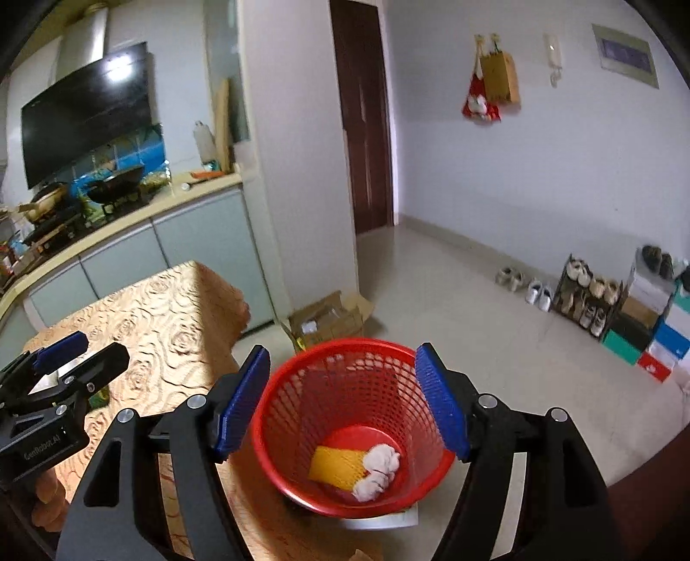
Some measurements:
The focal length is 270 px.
[INFO] z offset the red basket at [354, 427] from the yellow sponge at [334, 468] (inches): 3
[INFO] point [559, 307] depth from viewpoint (inches): 44
[INFO] point [426, 140]/point [353, 475] farther from lens: point [426, 140]
